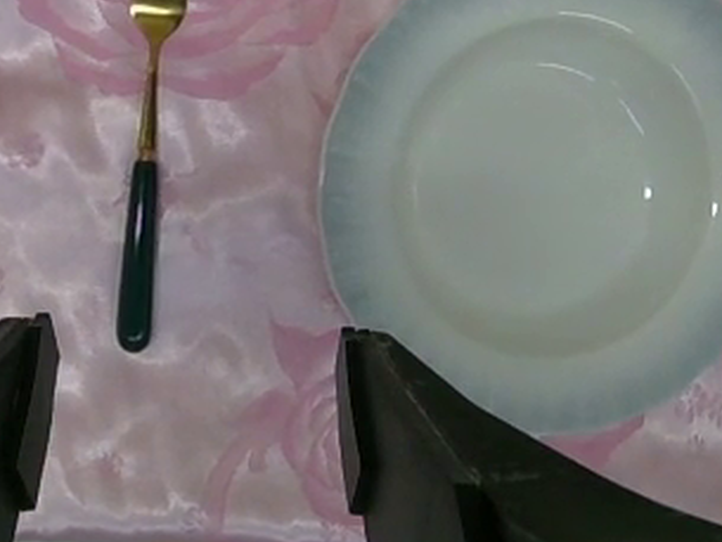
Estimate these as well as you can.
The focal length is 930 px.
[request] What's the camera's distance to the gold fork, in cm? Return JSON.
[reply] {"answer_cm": 38.7}
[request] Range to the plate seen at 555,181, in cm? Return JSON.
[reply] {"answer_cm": 43.9}
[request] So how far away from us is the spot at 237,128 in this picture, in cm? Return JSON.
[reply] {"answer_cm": 39.9}
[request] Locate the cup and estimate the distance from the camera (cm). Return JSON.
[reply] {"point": null, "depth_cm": null}
